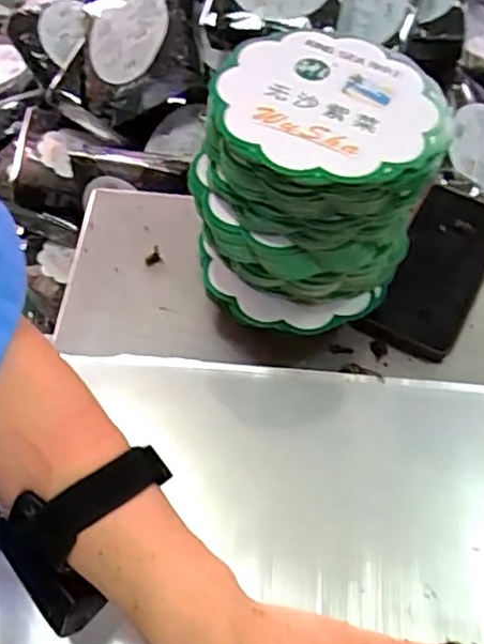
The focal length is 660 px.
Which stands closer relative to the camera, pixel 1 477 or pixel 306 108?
pixel 1 477

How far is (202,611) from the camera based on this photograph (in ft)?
0.971

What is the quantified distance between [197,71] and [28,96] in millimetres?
389

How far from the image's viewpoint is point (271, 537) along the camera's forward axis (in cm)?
60.3

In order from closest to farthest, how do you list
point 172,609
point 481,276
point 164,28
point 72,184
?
point 172,609 < point 481,276 < point 164,28 < point 72,184

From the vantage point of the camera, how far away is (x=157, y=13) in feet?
3.171

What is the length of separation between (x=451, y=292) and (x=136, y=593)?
347 millimetres

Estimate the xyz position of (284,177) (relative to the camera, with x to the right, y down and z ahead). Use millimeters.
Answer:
(24, -81, 378)

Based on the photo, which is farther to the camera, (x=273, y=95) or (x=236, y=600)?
(x=273, y=95)

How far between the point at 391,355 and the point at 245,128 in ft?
0.677

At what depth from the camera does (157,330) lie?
50.4 cm

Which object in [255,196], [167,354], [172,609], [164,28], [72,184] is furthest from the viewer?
[72,184]

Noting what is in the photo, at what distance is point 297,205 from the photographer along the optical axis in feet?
1.278

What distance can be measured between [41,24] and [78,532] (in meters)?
1.065

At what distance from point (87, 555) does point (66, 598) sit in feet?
0.176

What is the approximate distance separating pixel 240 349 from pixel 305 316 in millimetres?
60

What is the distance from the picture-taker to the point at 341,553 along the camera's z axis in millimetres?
584

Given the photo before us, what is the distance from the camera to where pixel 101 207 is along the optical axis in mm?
570

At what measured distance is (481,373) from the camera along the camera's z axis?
49.2 cm

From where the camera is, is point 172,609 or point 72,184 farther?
point 72,184

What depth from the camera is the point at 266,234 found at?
16.12 inches

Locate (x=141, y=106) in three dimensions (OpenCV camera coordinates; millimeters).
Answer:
(-157, -338, 1063)

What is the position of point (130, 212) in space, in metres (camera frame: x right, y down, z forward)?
(-0.095, -0.093, 0.571)
